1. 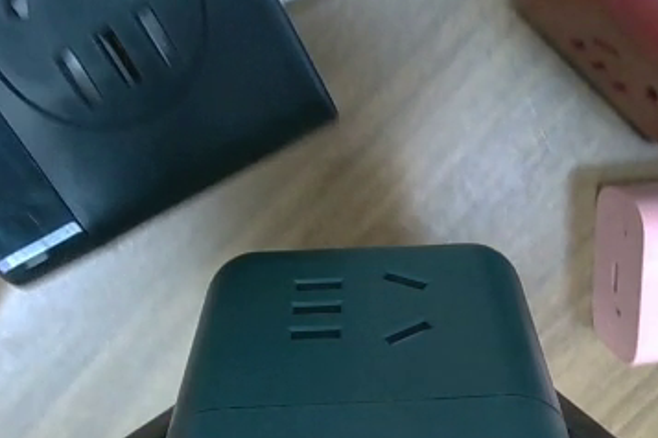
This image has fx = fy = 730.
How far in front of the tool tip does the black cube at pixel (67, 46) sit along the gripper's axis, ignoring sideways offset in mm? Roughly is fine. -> 11 millimeters.
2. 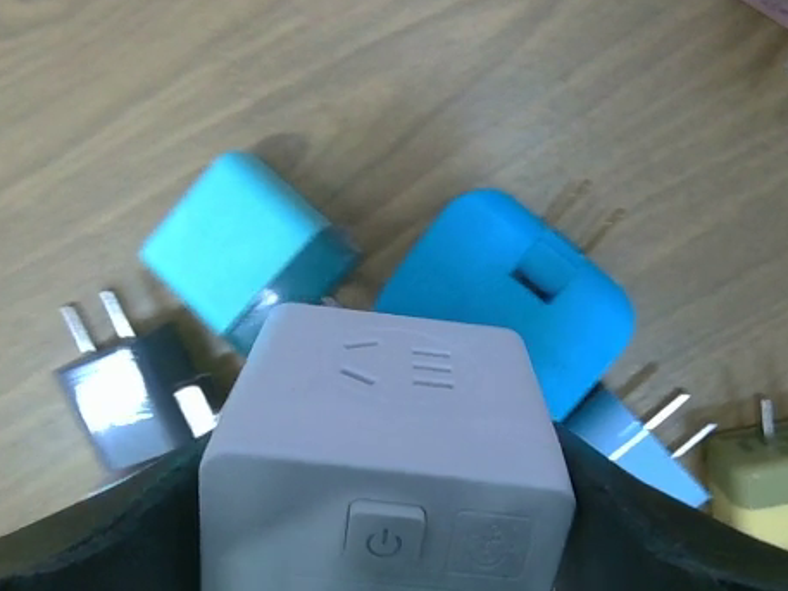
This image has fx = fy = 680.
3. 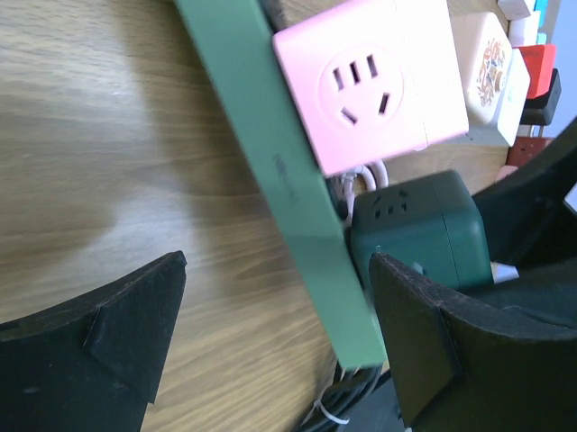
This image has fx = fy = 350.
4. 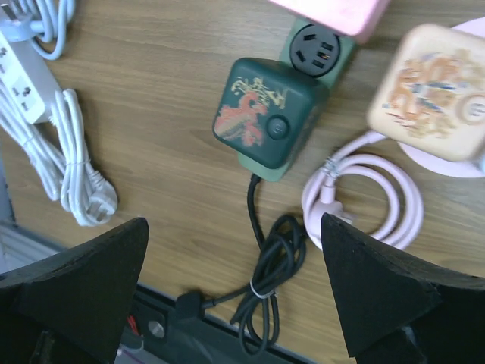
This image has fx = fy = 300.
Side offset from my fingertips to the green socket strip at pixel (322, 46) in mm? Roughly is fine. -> 61 millimeters right.
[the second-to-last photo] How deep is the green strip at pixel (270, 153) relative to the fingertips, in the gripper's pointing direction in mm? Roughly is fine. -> 40 millimeters.
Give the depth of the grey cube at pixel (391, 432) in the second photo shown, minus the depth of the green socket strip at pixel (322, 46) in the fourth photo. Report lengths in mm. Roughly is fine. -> -103 millimeters.
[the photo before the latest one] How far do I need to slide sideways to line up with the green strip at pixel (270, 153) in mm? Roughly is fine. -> 3 millimeters left.
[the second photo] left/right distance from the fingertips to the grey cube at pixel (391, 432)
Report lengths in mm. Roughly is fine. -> 2 millimeters right.
